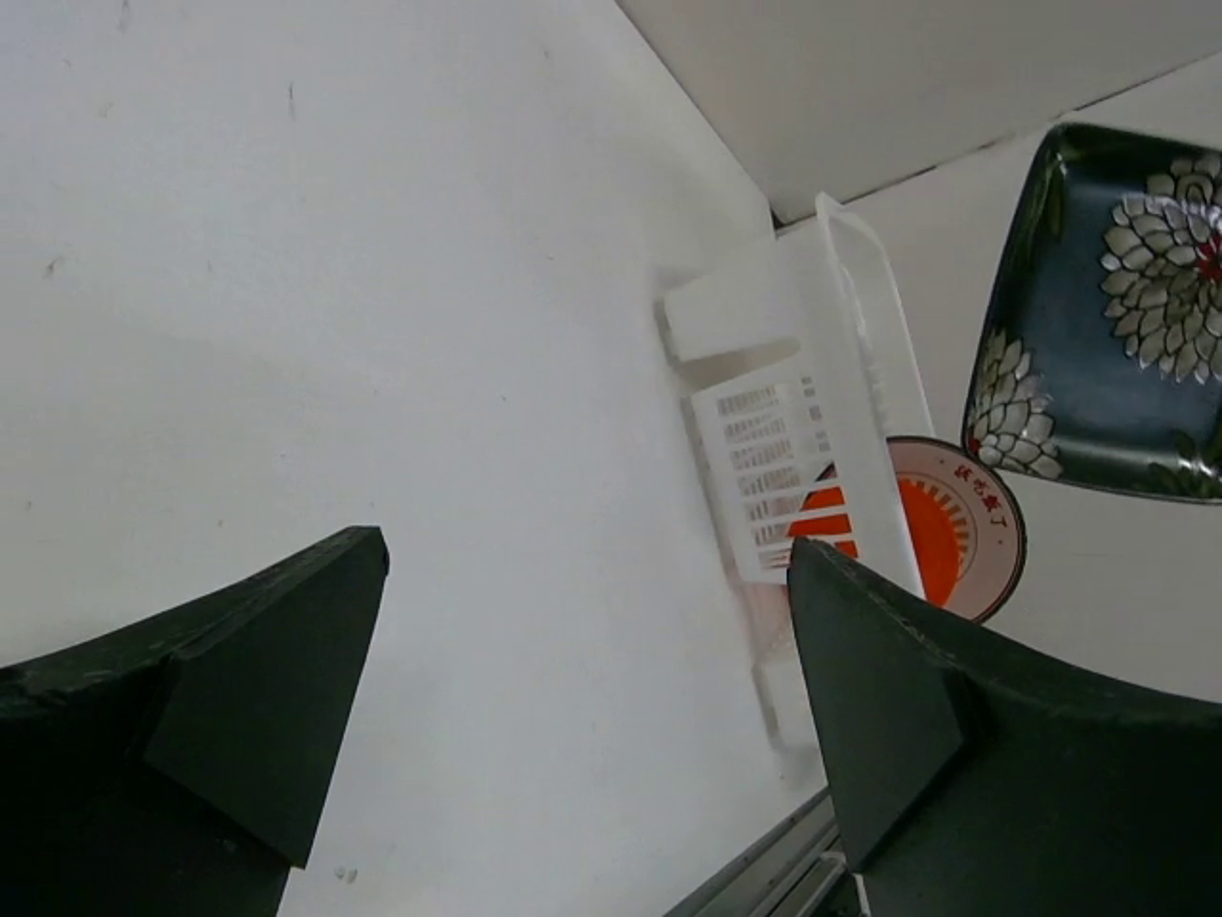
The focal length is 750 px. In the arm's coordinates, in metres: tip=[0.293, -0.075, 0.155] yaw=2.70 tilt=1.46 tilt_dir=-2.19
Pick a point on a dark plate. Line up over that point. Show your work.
Dark plate: at (1096, 381)
Spot straight below the gripper: (169, 641)
Offset right in the image ≈ 0.334 m
Offset up in the image ≈ 0.190 m
Image right, in the arm's axes = (cos(yaw), sin(yaw)) = (cos(2.70), sin(2.70)) = (-0.904, 0.427)
Image up, in the arm's axes = (-sin(yaw), cos(yaw)) = (-0.427, -0.904)
Move = offset right × image right + offset up × image up = 0.334 × (-0.904, 0.427) + 0.190 × (-0.427, -0.904) = (-0.383, -0.029) m
Target = tip + move = (0.293, -0.075) + (-0.383, -0.029) = (-0.090, -0.104) m
Distance to move = √((-0.383)² + (-0.029)²) = 0.384 m
Lined up already (within 0.02 m)? 0.384 ≥ 0.02, so no
